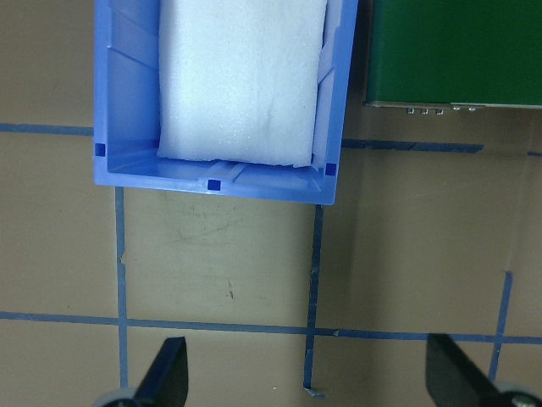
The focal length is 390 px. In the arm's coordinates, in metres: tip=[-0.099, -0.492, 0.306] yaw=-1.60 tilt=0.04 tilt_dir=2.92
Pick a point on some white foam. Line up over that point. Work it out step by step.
White foam: pixel (240, 58)
Spot straight below the gripper: (287, 214)
Error right in the image ≈ -0.045 m
Error up in the image ≈ 0.170 m
Image right, in the arm's axes = (cos(yaw), sin(yaw)) = (cos(-1.60), sin(-1.60)) = (-0.029, -1.000)
Image up, in the arm's axes = (-sin(yaw), cos(yaw)) = (1.000, -0.029)
Move = error right × image right + error up × image up = -0.045 × (-0.029, -1.000) + 0.170 × (1.000, -0.029) = (0.171, 0.040) m
New position = tip + move = (-0.099, -0.492) + (0.171, 0.040) = (0.072, -0.452) m
Distance to move = √(0.171² + 0.040²) = 0.176 m
Lined up already (within 0.02 m)? 0.176 ≥ 0.02, so no
